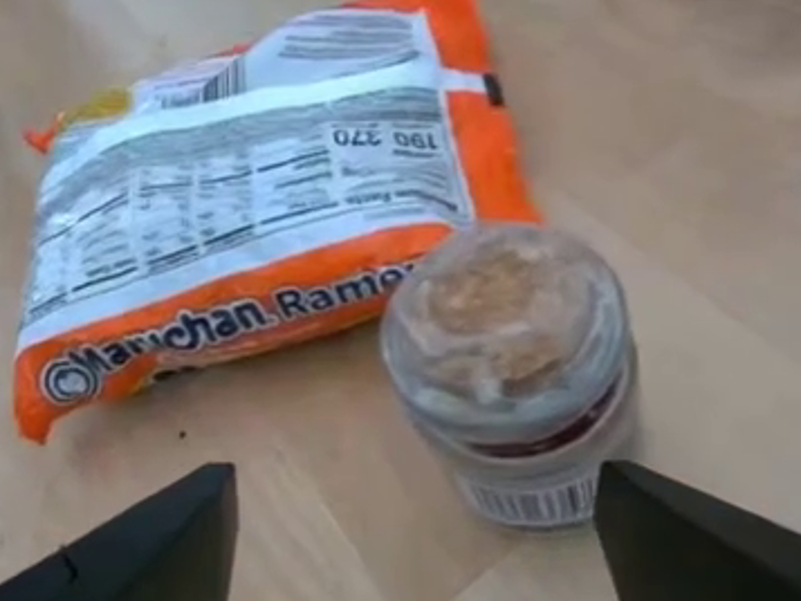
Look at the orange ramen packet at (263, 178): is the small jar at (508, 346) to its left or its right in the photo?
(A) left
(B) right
B
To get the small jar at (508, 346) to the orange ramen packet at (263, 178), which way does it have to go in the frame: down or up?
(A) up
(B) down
A
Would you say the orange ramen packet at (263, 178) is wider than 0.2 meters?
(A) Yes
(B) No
B
